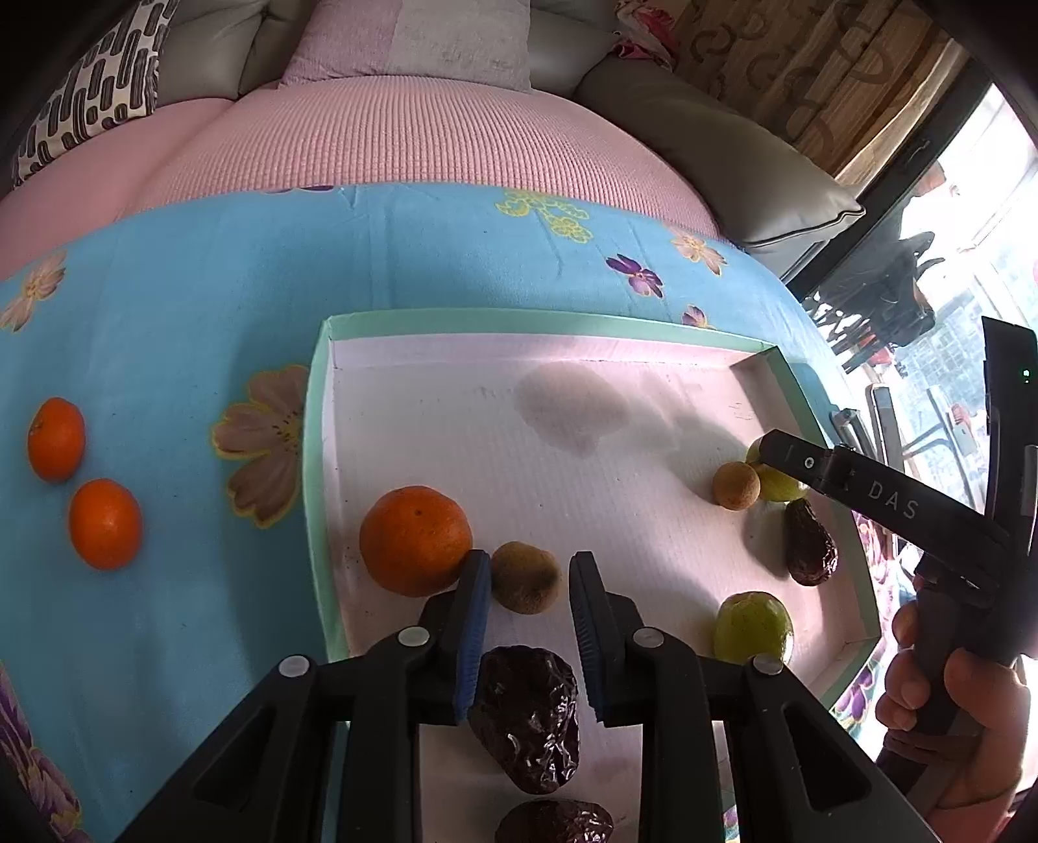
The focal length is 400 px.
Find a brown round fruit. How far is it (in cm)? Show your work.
Pixel: (525, 577)
Edge pixels: (513, 612), (533, 545)
Size in the image = √((533 − 513)² + (612 − 545)²) = 70 px
Real size ≈ 2.4 cm
Depth = focal length × real size ÷ size in the image = 400 × 2.4 ÷ 70 = 13.7 cm
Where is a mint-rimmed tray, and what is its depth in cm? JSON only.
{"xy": [316, 454], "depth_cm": 11.5}
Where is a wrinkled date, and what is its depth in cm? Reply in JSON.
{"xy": [527, 713], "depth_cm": 9.5}
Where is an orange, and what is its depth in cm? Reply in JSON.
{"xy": [415, 538], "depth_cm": 11.1}
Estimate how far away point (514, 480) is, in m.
0.161
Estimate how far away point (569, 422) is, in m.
0.182
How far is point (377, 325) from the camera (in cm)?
14.2
